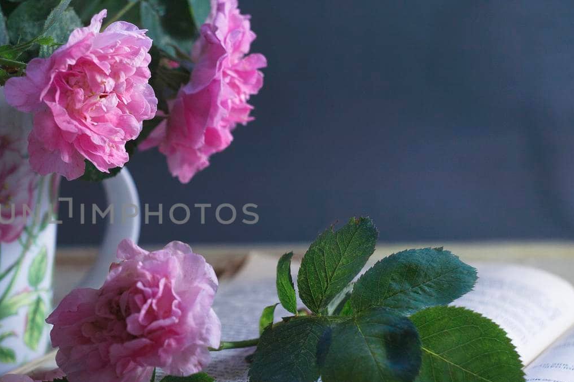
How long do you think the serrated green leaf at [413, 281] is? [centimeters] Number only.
3.9
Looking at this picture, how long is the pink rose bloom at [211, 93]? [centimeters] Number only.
6.4
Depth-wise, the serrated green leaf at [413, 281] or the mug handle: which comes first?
serrated green leaf
